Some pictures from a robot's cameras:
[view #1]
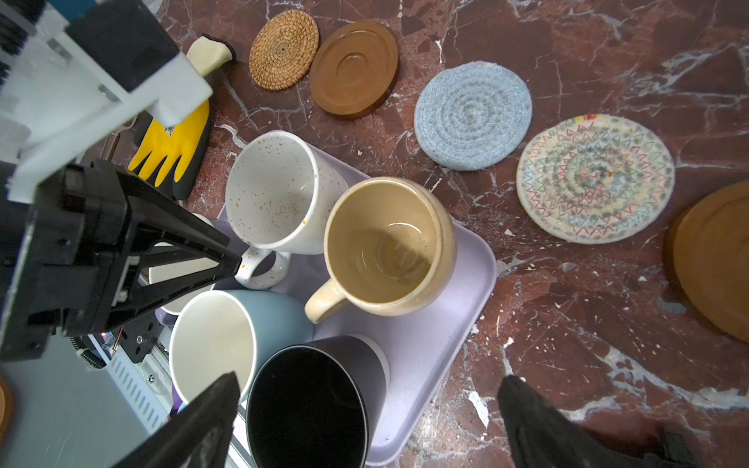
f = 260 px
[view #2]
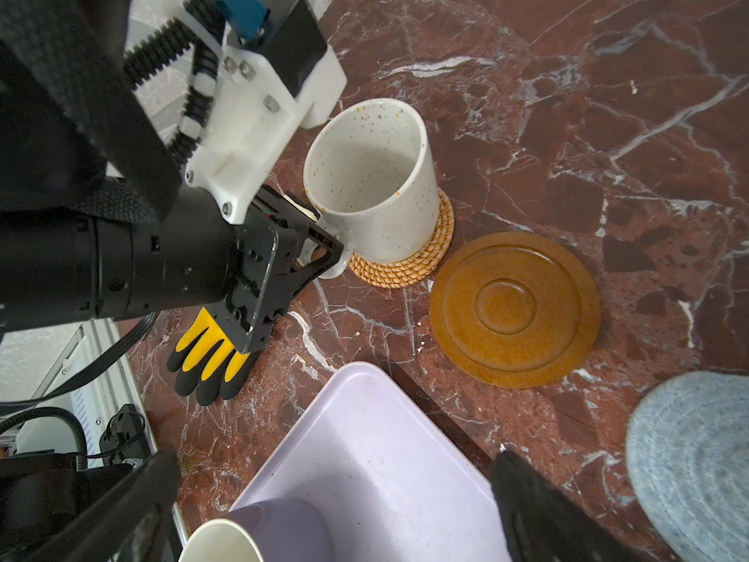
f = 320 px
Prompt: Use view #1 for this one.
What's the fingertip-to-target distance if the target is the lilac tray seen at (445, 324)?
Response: Roughly 170 millimetres.

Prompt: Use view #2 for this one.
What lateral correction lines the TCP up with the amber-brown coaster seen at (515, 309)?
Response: Probably 140 millimetres right.

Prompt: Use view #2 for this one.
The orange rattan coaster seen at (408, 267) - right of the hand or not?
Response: Yes.

